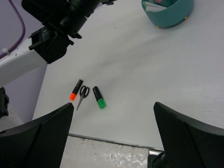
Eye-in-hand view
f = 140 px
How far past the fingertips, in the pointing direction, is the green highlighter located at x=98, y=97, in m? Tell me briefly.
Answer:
0.231m or so.
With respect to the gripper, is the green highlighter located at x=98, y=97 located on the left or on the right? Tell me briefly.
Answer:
Left.
